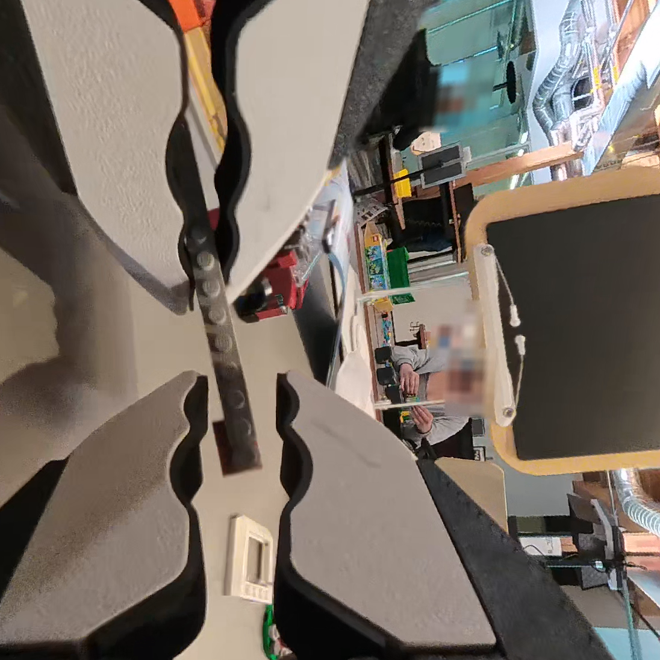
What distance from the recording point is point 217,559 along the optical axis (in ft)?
0.67

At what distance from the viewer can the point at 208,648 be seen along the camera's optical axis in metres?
0.18

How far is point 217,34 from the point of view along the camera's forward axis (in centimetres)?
11.3

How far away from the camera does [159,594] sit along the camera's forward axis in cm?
6.0

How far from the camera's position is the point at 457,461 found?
1814mm

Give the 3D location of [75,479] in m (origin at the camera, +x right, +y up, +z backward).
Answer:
(-0.047, -0.028, -0.080)

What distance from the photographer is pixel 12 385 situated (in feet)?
0.39

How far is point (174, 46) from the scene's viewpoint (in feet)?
0.33

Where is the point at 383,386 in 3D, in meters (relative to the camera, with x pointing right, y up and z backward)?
(0.187, -0.242, -1.918)

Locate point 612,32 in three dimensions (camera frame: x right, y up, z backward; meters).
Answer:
(2.754, 2.892, -6.150)

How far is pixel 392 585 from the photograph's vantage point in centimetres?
6.8

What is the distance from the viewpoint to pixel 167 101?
0.344ft

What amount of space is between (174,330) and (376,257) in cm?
180.8
